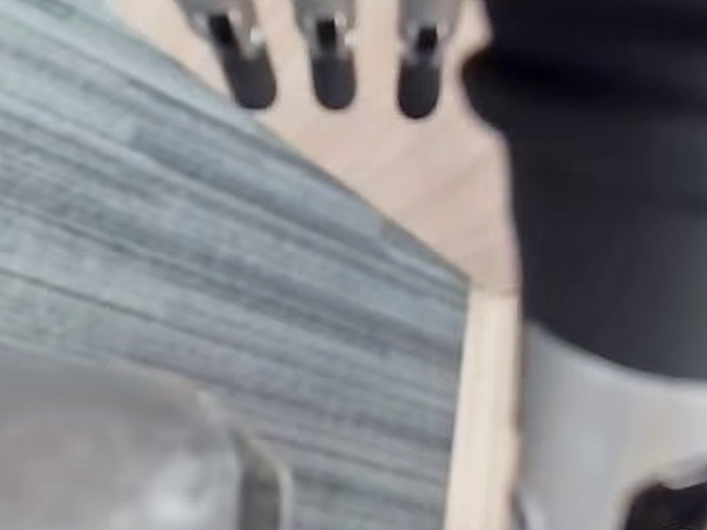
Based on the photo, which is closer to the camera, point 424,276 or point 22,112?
point 22,112

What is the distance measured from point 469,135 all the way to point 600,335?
365 mm

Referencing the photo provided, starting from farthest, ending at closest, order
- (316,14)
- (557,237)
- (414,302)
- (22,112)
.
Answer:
1. (414,302)
2. (22,112)
3. (316,14)
4. (557,237)

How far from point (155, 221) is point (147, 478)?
425 mm

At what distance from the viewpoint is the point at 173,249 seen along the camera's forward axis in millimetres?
481

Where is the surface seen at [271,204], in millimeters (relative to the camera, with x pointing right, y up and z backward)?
(-74, 57, -535)

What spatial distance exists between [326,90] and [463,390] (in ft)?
1.553

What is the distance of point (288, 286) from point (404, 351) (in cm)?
12.9

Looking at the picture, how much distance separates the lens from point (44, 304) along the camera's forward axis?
16.82 inches

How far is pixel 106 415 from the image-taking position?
0.080 m

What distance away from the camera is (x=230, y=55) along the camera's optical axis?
13.3cm

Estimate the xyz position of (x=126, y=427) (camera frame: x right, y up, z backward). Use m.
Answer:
(-0.030, -0.021, -0.080)

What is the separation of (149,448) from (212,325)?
1.341ft

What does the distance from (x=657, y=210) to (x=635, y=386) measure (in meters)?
0.024

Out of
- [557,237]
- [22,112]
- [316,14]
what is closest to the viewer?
[557,237]

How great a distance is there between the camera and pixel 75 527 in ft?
0.250

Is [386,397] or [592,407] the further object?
[386,397]

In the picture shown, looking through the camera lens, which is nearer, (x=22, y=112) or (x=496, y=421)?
(x=22, y=112)

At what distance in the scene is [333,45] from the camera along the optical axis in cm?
13.4

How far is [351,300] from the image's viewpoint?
0.550 metres

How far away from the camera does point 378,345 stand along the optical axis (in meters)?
0.552

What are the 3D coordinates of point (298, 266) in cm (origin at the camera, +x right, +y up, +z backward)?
(-4.9, 0.1, -53.2)

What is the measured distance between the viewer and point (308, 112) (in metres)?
0.455
